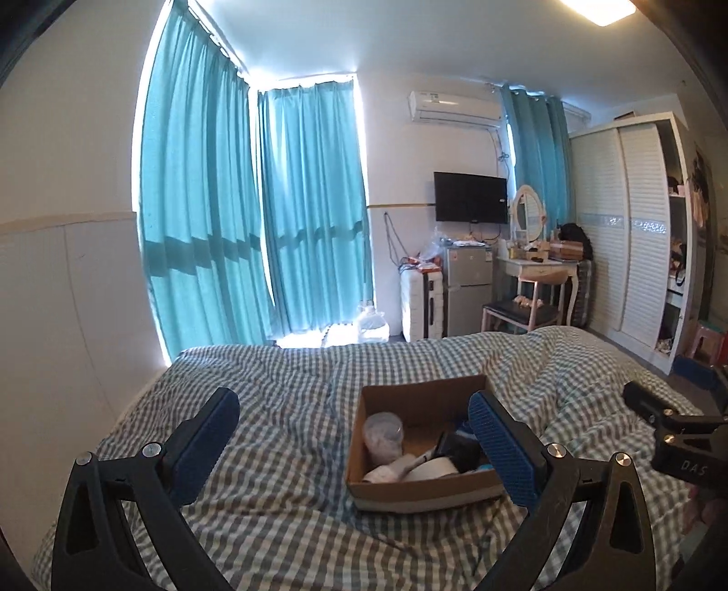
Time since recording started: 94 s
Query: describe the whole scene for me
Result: A bedroom seen over a bed with a checked cover, with an open cardboard box of mixed items on it and dark gripper fingers in the foreground. Teal curtains hang over the windows at the back. Along the far side are a suitcase, a small fridge, a wall-mounted TV, a dressing table with a mirror and a white wardrobe.
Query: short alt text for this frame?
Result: Open box on a bed in a teal-curtained bedroom
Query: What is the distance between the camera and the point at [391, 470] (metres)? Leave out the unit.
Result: 0.34
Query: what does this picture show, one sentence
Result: It shows gripper fingers in front of a bed holding an open cardboard box, with a furnished bedroom and teal curtains behind.
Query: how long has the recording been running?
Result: 94 s
